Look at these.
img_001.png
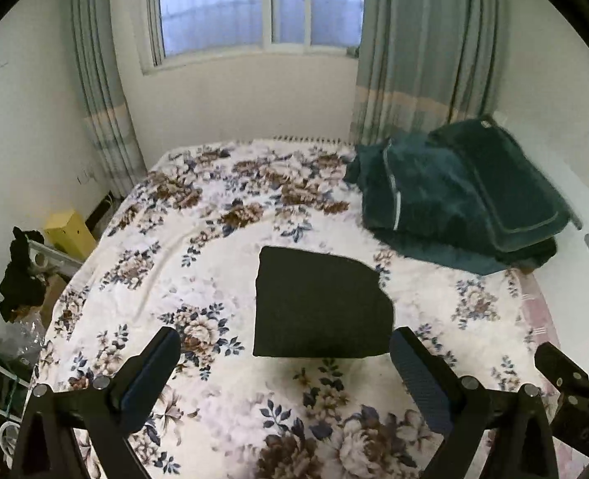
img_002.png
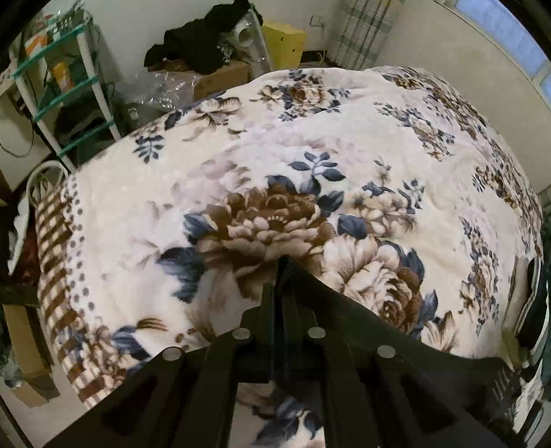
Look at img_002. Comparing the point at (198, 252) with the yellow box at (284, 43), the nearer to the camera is the point at (198, 252).
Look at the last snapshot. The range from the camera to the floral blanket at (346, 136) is 0.36 meters.
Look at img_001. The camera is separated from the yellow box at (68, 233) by 1.05 meters.
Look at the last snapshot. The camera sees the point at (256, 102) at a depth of 0.39 meters.
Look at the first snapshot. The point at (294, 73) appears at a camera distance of 1.21 meters.
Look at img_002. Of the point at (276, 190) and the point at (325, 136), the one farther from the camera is the point at (325, 136).
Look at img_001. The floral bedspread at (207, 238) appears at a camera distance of 0.77 meters.
